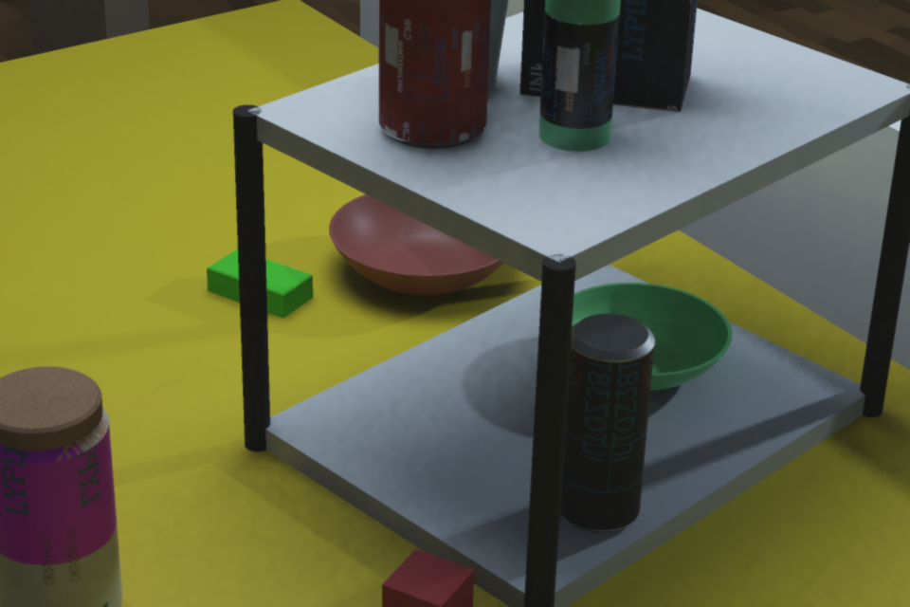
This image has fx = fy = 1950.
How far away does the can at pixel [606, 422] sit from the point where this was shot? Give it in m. approximately 1.18 m
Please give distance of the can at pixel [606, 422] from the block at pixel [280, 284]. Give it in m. approximately 0.39 m
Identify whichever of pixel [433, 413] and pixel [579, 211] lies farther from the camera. pixel [433, 413]
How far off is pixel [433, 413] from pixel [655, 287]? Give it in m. approximately 0.21 m
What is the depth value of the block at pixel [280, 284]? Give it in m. approximately 1.48 m
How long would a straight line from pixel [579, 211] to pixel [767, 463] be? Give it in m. approximately 0.30 m
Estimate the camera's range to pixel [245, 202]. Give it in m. approximately 1.23 m
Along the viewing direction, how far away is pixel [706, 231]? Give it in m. approximately 1.73 m
